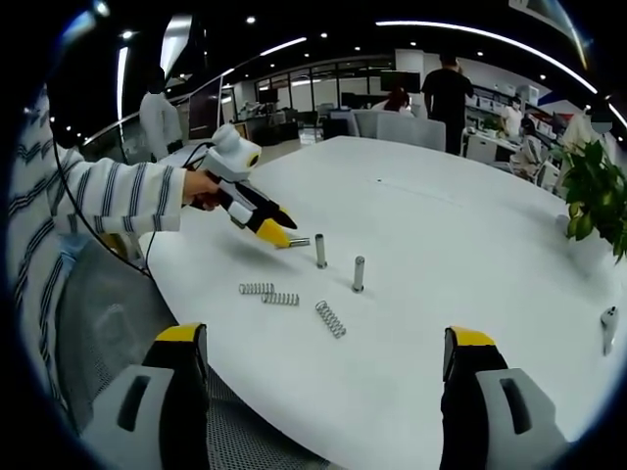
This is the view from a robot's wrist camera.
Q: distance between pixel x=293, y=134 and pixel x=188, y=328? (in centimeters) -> ~531.8 centimeters
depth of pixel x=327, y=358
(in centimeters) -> About 20.9 centimeters from the camera.
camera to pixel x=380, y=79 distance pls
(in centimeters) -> That's 252.0 centimeters.
